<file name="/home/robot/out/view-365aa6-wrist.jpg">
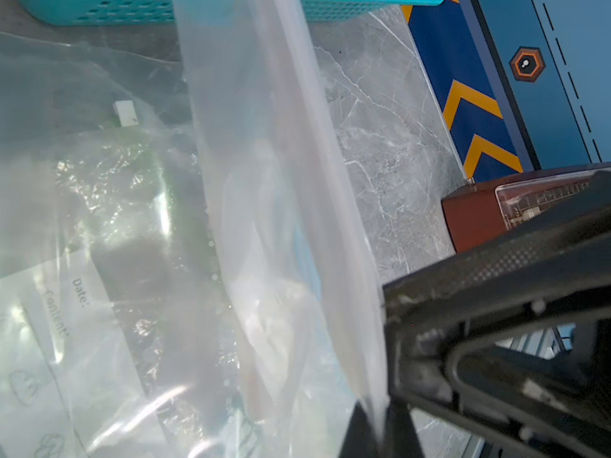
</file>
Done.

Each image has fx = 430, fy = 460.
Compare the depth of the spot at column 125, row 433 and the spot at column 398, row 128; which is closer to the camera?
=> the spot at column 125, row 433
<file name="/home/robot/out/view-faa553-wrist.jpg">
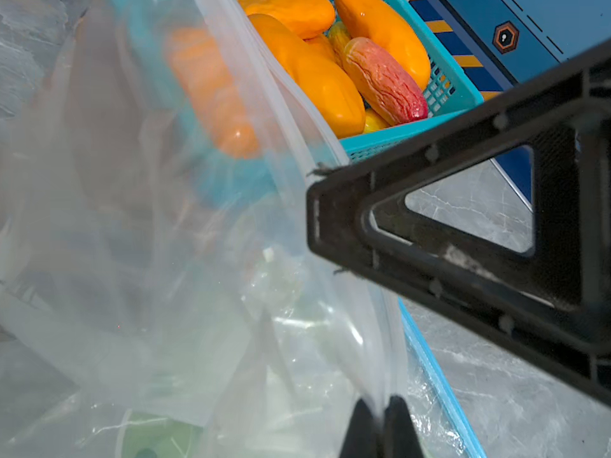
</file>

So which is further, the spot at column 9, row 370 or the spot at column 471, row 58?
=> the spot at column 471, row 58
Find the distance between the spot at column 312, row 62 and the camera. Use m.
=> 0.370 m
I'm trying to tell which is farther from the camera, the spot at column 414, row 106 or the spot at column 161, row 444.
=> the spot at column 414, row 106
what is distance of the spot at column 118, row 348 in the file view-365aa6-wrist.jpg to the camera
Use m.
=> 0.249 m
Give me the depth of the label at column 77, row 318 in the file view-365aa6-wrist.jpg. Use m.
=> 0.241 m
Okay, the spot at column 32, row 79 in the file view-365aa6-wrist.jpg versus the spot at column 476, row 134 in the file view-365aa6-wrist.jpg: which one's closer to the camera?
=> the spot at column 32, row 79 in the file view-365aa6-wrist.jpg
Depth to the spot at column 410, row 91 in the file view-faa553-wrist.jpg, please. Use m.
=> 0.431 m
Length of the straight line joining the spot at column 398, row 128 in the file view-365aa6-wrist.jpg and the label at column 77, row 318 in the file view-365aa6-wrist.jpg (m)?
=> 0.343 m
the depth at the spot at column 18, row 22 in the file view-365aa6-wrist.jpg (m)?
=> 0.246 m
